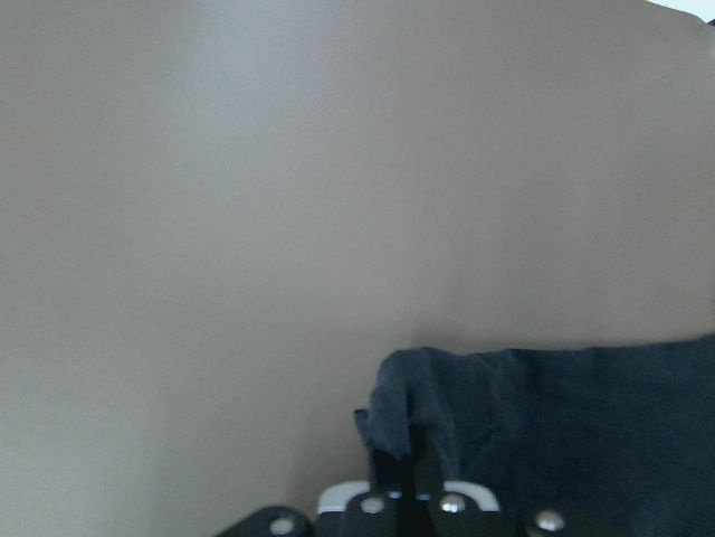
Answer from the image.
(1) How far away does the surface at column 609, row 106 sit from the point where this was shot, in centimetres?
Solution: 33 cm, roughly.
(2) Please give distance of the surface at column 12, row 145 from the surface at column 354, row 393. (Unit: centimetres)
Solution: Roughly 18 cm in a straight line.
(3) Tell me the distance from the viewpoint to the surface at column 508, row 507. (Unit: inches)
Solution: That's 8 in.
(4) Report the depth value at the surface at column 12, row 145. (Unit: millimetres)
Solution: Its depth is about 220 mm.
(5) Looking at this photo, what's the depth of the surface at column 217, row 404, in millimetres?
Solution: It's about 198 mm away.
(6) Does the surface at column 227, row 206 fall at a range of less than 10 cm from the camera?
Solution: No.
